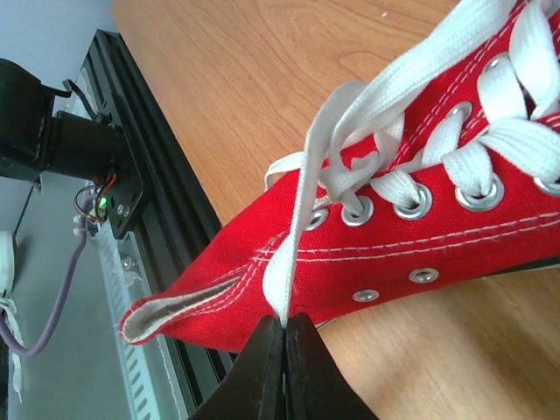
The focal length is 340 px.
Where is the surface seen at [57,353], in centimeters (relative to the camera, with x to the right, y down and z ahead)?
(-26.9, 17.3, 40.9)

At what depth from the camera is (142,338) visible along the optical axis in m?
0.14

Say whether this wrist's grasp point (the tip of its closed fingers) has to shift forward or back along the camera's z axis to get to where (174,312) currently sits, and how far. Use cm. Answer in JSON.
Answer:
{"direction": "forward", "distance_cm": 4.2}

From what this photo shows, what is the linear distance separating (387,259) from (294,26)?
17.9 cm

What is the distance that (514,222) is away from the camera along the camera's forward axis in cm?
8.0

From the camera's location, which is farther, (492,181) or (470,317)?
(470,317)

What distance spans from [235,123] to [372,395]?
7.22 inches

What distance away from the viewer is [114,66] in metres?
0.45

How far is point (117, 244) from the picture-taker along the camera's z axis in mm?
340

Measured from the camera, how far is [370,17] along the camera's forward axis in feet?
0.58

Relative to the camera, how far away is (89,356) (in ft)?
1.12

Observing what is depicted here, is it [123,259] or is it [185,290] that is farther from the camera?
[123,259]

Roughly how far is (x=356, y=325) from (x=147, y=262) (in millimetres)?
205

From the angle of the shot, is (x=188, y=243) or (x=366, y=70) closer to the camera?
(x=366, y=70)

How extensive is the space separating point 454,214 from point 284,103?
0.483 ft

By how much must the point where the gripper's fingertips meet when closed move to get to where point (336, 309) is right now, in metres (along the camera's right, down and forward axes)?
(0.018, -0.001, 0.018)

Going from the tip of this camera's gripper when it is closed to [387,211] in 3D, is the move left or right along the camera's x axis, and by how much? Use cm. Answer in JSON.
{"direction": "right", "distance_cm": 2.7}

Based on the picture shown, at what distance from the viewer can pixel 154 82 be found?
0.35m

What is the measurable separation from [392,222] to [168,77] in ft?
0.99

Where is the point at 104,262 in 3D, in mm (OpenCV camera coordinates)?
(-182, 55, 353)

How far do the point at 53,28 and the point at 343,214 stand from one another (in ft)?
2.06

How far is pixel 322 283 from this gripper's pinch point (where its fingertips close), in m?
0.02

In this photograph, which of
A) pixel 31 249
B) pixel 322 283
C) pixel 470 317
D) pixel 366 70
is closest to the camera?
pixel 322 283

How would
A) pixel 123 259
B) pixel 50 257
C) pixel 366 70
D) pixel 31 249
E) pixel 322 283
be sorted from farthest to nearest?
pixel 31 249 > pixel 50 257 > pixel 123 259 > pixel 366 70 > pixel 322 283

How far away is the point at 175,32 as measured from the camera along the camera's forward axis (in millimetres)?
333

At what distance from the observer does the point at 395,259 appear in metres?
0.09

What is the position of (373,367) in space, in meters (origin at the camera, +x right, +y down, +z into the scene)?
(0.039, 0.067, 0.145)
